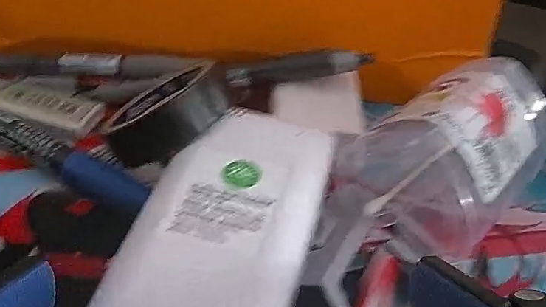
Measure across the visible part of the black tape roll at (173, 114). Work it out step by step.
Physical size ~ 4.6 cm
Opposite edges: (113, 153), (222, 85)
Apparent size = sqrt((222 - 113)**2 + (153 - 85)**2) = 128 px
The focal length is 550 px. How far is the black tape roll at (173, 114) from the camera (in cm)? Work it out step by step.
Distance = focal length * physical size / apparent size = 550 * 4.6 / 128 = 19.8 cm
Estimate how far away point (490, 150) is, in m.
0.177
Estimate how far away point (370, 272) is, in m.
0.183
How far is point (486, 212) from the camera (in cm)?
17.7
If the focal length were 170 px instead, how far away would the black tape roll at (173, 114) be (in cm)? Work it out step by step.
Distance = focal length * physical size / apparent size = 170 * 4.6 / 128 = 6.1 cm
